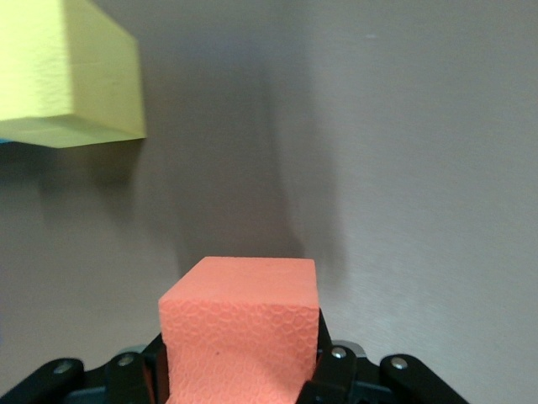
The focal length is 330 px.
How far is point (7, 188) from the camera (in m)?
0.207
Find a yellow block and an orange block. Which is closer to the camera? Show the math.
Yellow block: at (71, 92), depth ≈ 13.8 cm
Orange block: at (239, 316), depth ≈ 11.5 cm
Depths: 11.5 < 13.8
Closer: orange block
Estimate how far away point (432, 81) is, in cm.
18.0
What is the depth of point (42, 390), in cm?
9.5
